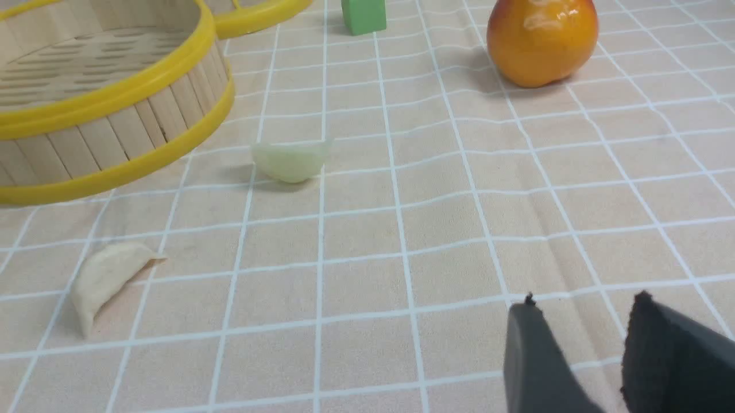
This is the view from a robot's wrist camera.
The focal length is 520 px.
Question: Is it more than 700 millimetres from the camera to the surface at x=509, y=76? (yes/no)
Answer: no

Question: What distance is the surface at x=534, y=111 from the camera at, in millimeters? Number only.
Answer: 382

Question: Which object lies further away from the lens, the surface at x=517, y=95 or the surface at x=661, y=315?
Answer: surface at x=517, y=95

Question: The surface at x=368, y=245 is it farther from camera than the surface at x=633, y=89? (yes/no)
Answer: no

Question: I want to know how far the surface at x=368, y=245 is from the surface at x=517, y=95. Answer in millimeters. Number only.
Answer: 184

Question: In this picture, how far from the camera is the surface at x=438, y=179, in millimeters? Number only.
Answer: 337

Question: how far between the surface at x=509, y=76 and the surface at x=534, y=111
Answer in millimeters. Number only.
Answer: 36

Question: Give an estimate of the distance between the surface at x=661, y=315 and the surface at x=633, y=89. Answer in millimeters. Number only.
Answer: 342

